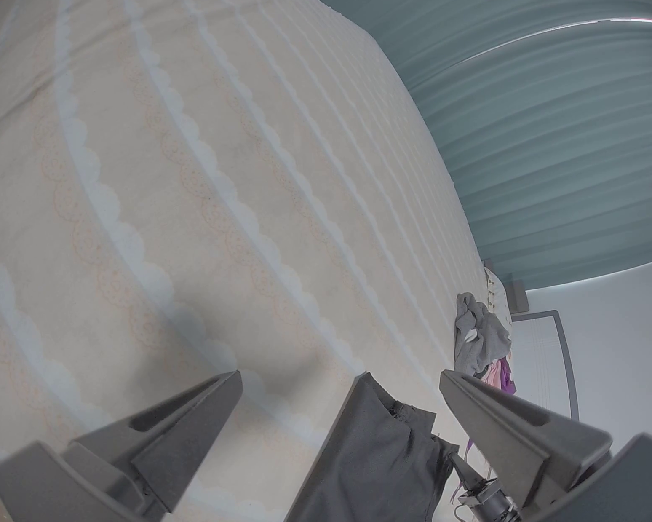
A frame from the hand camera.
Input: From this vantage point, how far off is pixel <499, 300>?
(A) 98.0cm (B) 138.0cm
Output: A
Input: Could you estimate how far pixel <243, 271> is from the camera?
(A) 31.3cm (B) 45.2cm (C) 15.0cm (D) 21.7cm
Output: C
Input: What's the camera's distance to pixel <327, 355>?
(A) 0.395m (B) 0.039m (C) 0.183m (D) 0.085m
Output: C
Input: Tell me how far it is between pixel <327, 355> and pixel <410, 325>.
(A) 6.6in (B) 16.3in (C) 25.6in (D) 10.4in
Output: A
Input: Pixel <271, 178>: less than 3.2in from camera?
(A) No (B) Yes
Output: A
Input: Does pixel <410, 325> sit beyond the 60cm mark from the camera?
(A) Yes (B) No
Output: B
